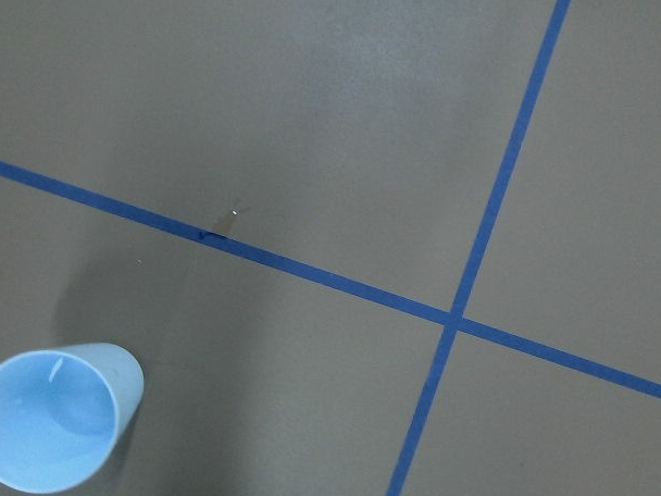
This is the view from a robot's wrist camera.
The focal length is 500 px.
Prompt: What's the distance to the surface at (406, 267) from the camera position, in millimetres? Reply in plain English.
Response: The surface at (406, 267) appears at a camera distance of 364 millimetres.

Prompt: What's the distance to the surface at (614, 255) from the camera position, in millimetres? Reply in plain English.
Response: The surface at (614, 255) appears at a camera distance of 376 millimetres.

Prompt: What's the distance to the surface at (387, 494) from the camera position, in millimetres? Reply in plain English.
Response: The surface at (387, 494) appears at a camera distance of 362 millimetres.

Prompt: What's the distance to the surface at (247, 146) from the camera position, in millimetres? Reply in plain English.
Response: The surface at (247, 146) appears at a camera distance of 356 millimetres.

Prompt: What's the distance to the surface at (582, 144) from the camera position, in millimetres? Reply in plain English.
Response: The surface at (582, 144) appears at a camera distance of 375 millimetres.

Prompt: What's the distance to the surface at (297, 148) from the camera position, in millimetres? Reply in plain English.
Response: The surface at (297, 148) appears at a camera distance of 359 millimetres.

